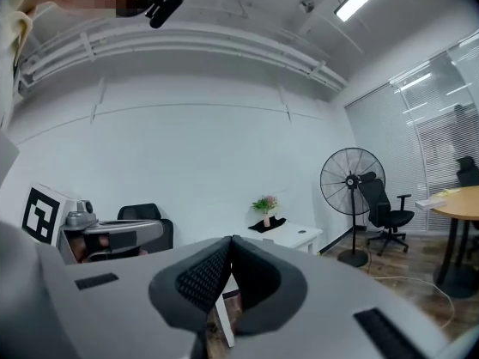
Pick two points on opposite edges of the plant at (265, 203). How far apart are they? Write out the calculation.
Actual size ≈ 22.3 cm
Opposite edges: (256, 210), (275, 197)
Size in the image = √((275 − 256)² + (210 − 197)²) = 23 px
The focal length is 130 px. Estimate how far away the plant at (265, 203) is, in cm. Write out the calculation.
Depth = focal length × actual size ÷ size in the image = 130 × 22.3 ÷ 23 = 126.0 cm
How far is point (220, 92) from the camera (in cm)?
141.5
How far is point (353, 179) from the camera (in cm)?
115.9
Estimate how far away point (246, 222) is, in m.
1.249
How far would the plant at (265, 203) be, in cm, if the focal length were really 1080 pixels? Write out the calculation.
Depth = focal length × actual size ÷ size in the image = 1080 × 22.3 ÷ 23 = 1047.1 cm
